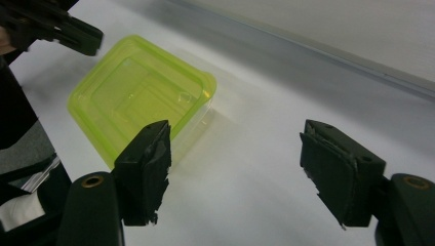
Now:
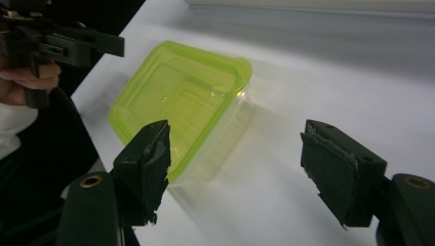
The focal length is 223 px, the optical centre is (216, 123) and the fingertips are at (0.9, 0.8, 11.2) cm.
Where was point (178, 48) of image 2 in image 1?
[146, 46]
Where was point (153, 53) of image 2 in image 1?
[119, 45]
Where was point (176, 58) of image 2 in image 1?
[143, 54]
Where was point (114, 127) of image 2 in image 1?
[73, 114]
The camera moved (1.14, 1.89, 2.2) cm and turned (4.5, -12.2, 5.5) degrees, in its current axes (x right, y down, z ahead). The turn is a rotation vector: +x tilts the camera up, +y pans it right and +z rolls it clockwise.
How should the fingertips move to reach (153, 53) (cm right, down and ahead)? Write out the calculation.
Same point in image 1: (119, 45)
Lens distortion: small
With the camera's turn undone = (119, 45) rotated by (-4.5, 12.2, -5.5) degrees = (167, 75)
Shift in y = 75 - 53 = 22 px
Pixels from centre = 75 - 123 = -48 px
Depth = (focal length * move down - pixels from centre * move ahead) / shift = (223 * 1.89 - (-48) * 2.2) / 22 = (421.47 - (-105.6)) / 22 = 527.07 / 22 = 24.0 cm
Right of the camera = (x - centre x) * depth / focal length = (153 - 216) * 24.0 / 223 = -6.8 cm
Down from the camera = (y - centre y) * depth / focal length = (53 - 123) * 24.0 / 223 = -7.5 cm
From the fingertips = (right, down, depth) - fingertips = (-6.8, -7.5, 24.0) - (0.9, 0.8, 11.2) = (-7.7, -8.3, 12.8) cm
Is that point where the fingertips would close? no
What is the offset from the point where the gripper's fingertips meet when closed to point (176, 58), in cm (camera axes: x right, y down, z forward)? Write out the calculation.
Same point in image 1: (143, 54)
Lens distortion: small
With the camera's turn undone = (143, 54) rotated by (-4.5, 12.2, -5.5) degrees = (189, 80)
Shift in y = 80 - 58 = 22 px
Pixels from centre = 80 - 123 = -43 px
Depth = (focal length * move down - pixels from centre * move ahead) / shift = (223 * 1.89 - (-43) * 2.2) / 22 = (421.47 - (-94.6)) / 22 = 516.07 / 22 = 23.5 cm
Right of the camera = (x - centre x) * depth / focal length = (176 - 216) * 23.5 / 223 = -4.2 cm
Down from the camera = (y - centre y) * depth / focal length = (58 - 123) * 23.5 / 223 = -6.8 cm
From the fingertips = (right, down, depth) - fingertips = (-4.2, -6.8, 23.5) - (0.9, 0.8, 11.2) = (-5.1, -7.6, 12.3) cm
Is that point where the fingertips would close? no
